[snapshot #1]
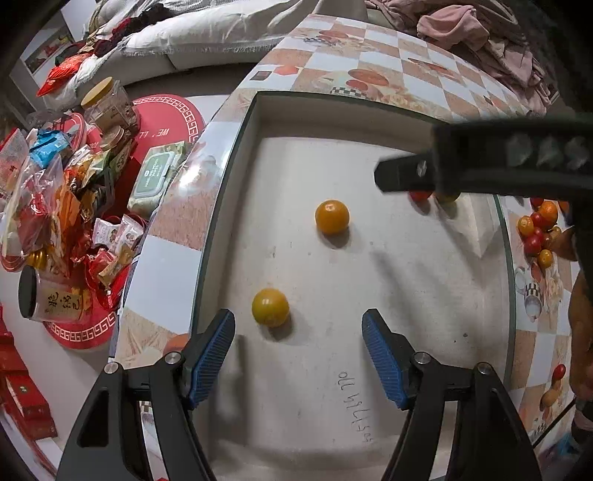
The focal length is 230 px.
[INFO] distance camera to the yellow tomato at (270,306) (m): 0.119
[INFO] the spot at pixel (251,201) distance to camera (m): 0.161
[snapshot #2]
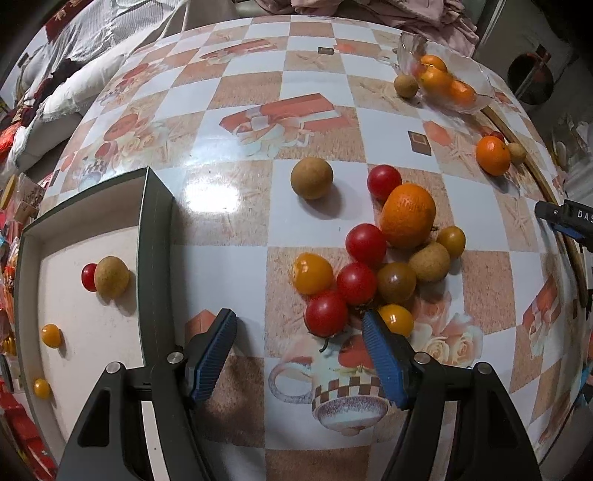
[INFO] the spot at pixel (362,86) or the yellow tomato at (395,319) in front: yellow tomato at (395,319)
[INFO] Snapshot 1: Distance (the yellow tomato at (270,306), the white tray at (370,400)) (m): 0.090
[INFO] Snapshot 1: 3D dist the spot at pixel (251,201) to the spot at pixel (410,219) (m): 0.119
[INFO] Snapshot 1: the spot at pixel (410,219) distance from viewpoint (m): 0.157
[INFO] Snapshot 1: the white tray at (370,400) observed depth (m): 0.120
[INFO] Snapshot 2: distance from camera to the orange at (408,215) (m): 0.106
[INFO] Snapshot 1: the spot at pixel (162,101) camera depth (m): 0.483
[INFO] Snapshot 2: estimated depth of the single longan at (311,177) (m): 0.123
